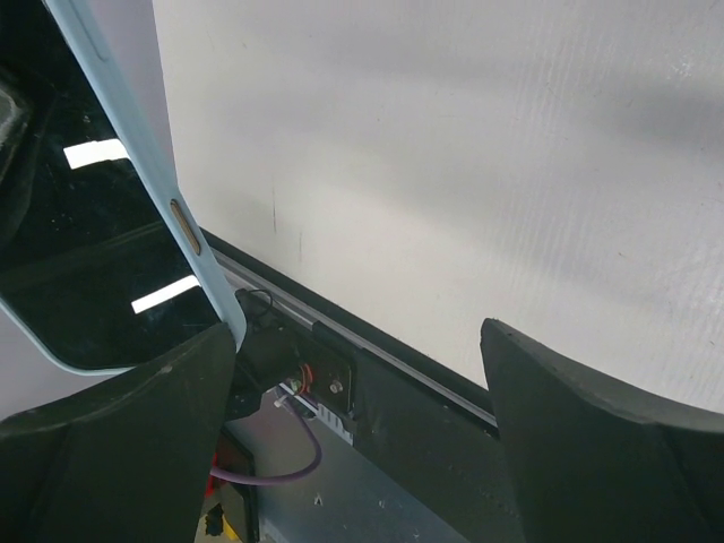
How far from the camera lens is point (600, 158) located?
22.9 cm

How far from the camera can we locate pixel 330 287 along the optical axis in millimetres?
419

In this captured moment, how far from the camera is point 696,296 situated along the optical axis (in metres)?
0.219

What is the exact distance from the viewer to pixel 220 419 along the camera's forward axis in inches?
5.18

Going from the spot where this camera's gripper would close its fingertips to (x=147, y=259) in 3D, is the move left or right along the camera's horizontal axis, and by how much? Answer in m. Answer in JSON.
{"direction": "left", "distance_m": 0.062}

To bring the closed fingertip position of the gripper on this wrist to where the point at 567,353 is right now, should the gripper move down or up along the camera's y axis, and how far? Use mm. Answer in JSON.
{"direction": "down", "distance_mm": 30}

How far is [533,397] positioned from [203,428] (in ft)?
0.277

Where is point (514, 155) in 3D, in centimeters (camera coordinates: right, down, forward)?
(8.9, -7.2, 25.9)

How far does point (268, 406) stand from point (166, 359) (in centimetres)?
50.8

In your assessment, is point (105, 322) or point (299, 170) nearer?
point (105, 322)

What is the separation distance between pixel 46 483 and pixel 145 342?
0.308 feet

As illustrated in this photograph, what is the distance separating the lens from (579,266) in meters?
0.254

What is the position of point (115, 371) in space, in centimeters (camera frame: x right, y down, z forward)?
(-8.8, 3.4, 15.7)

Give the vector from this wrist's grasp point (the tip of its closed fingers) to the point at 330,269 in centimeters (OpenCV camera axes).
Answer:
(-2.9, -2.5, 26.1)

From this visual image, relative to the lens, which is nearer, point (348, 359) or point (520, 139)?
point (520, 139)

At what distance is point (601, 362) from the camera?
0.263 meters

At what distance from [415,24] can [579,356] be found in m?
0.231

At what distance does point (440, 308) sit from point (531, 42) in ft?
0.600

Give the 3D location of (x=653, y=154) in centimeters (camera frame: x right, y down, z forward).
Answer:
(14.1, -6.0, 21.3)

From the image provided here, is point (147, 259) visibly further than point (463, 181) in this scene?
No

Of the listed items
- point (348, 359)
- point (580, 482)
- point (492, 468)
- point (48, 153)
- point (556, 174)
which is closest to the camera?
point (580, 482)

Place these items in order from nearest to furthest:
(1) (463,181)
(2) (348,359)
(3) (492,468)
(1) (463,181) → (3) (492,468) → (2) (348,359)

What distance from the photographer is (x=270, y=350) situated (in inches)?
17.90

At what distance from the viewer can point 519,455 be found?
0.113 m

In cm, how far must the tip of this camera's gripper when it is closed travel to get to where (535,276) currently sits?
16.7

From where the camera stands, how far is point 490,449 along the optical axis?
0.344 metres

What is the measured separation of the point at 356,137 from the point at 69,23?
0.255m
